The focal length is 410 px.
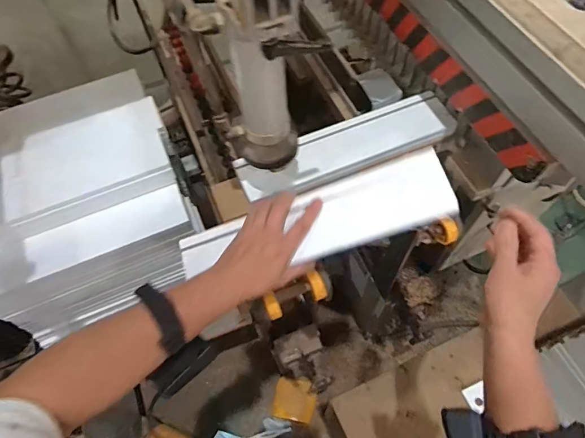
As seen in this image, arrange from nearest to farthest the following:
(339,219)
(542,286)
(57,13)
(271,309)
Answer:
(542,286), (339,219), (271,309), (57,13)

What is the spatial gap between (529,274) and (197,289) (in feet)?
1.091

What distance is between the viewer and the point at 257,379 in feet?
4.554

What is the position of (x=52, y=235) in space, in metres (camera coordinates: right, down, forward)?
(-0.380, 0.026, 0.640)

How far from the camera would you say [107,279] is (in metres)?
0.696

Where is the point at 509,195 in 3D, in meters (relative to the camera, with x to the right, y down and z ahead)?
(0.587, -0.064, 1.099)

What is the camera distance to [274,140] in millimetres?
508

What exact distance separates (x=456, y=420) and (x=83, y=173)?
2.009 feet

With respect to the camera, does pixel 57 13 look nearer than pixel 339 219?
No

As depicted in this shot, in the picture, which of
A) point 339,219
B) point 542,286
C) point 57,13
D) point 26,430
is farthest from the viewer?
point 57,13

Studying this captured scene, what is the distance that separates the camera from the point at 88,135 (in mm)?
669

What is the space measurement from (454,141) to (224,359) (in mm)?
1084

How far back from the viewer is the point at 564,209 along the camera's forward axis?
156.1 cm

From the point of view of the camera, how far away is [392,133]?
0.630 meters

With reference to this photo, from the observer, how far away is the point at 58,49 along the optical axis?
5.620ft

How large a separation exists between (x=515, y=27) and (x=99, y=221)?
63.3cm

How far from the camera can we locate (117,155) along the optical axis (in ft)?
2.145

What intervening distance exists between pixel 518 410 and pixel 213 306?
31.0cm

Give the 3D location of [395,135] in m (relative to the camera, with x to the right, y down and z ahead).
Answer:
(0.160, -0.130, 0.629)

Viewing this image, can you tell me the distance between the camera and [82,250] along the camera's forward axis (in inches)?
25.09

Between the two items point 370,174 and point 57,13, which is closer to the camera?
point 370,174

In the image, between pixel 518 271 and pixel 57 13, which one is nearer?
pixel 518 271

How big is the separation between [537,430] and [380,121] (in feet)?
1.470
